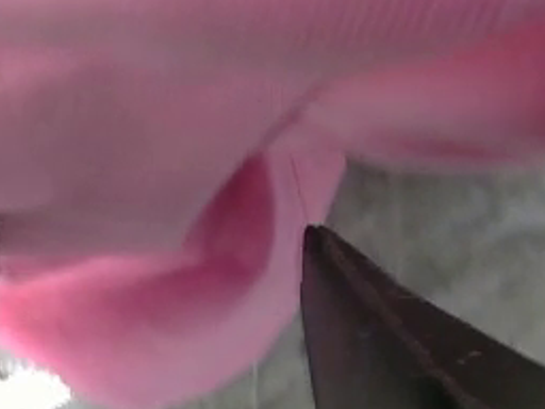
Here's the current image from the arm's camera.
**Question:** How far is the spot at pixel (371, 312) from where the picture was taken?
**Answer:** Around 104 millimeters.

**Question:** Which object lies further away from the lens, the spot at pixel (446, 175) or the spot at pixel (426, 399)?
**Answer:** The spot at pixel (446, 175).

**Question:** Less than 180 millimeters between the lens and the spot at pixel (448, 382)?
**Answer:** Yes.

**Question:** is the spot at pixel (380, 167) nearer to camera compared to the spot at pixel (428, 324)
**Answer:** No.

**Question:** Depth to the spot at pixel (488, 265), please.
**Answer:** Around 212 millimeters.

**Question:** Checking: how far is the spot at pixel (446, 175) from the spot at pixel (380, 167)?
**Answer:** Around 16 millimeters.

